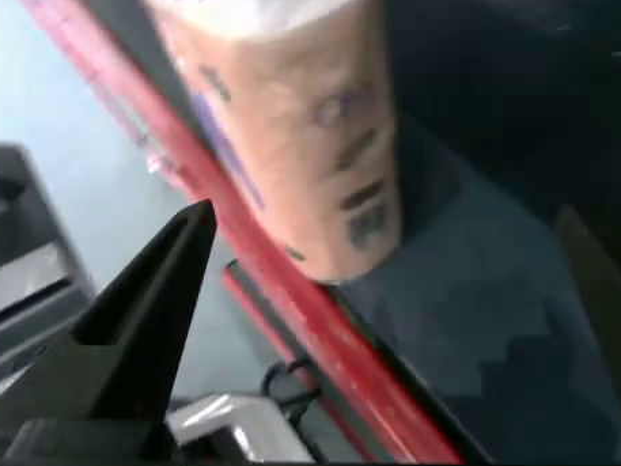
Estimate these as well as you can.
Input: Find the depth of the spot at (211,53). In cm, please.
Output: 14.6
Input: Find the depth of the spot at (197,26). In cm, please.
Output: 13.8
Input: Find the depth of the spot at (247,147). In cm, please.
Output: 18.7
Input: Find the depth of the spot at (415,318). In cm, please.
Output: 26.9
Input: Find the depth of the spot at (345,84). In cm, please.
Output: 15.3
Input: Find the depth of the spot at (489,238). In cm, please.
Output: 28.4
